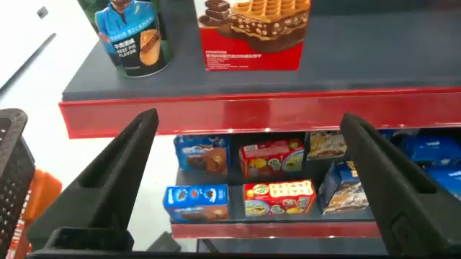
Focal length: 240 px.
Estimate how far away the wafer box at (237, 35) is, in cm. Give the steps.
Actual span ≈ 9.5 cm
Edge pixels: (200, 35), (305, 35)
Apparent span = 305 - 200 = 105 px
Depth = focal length × actual span / apparent span = 240 × 9.5 / 105 = 21.7 cm
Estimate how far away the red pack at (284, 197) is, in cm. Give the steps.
Actual span ≈ 14.2 cm
Edge pixels: (244, 200), (315, 195)
Apparent span = √((315 - 244)² + (200 - 195)²) = 71 px
Depth = focal length × actual span / apparent span = 240 × 14.2 / 71 = 48.0 cm
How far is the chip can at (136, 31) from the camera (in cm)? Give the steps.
Actual span ≈ 5.9 cm
Edge pixels: (101, 40), (161, 25)
Apparent span = √((161 - 101)² + (40 - 25)²) = 62 px
Depth = focal length × actual span / apparent span = 240 × 5.9 / 62 = 22.8 cm
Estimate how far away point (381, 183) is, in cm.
9.1
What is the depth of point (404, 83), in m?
0.222
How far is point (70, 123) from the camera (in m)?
0.248
